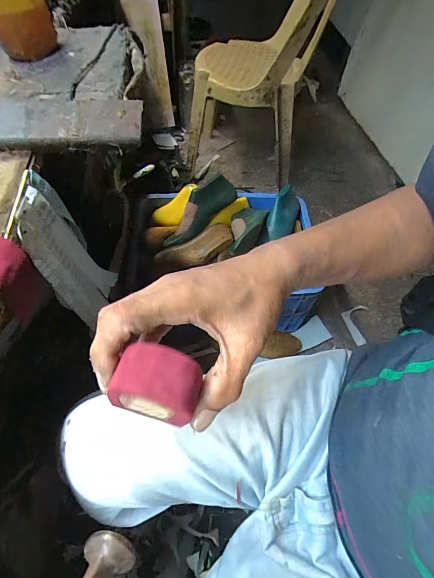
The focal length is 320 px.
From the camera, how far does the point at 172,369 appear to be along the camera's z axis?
189 mm

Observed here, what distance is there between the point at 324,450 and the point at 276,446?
0.061 m

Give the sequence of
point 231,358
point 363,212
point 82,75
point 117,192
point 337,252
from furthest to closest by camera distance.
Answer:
point 117,192
point 82,75
point 363,212
point 337,252
point 231,358

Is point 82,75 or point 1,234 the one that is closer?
point 1,234

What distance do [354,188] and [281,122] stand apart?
58.6cm

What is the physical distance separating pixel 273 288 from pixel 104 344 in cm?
12.1

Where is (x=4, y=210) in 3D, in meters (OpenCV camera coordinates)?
(-0.209, -0.077, 0.318)

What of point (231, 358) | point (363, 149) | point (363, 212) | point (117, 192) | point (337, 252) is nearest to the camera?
point (231, 358)

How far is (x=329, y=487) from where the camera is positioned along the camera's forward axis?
33.1 centimetres

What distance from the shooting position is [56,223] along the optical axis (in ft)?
1.268

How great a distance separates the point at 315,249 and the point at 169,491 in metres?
0.252

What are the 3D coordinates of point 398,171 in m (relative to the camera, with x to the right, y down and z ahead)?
(0.925, -0.598, 1.652)

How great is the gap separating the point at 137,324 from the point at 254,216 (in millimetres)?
793

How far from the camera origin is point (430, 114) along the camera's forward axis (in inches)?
62.30

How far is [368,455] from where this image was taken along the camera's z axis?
10.86 inches

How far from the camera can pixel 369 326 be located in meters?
1.113

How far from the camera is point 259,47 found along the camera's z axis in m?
1.201

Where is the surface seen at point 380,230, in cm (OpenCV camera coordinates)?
(15.3, -5.5, 30.1)

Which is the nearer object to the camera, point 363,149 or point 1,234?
point 1,234

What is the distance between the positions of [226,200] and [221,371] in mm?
805

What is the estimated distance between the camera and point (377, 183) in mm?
1625

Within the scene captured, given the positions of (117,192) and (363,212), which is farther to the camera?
(117,192)

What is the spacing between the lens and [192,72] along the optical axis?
1.445m
